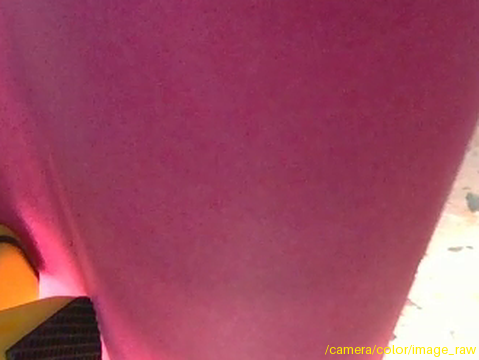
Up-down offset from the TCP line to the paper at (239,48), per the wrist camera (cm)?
Roughly 4.9 cm up.
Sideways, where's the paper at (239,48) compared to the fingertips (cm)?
Probably 1.2 cm to the left.
